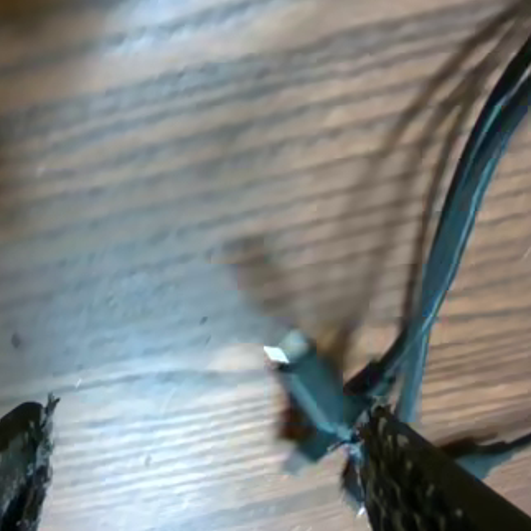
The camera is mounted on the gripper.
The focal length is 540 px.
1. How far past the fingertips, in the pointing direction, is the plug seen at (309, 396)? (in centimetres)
5.2 cm
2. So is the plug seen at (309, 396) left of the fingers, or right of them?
right
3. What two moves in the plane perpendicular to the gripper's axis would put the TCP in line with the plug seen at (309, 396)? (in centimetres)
right 2.9 cm; down 3.8 cm
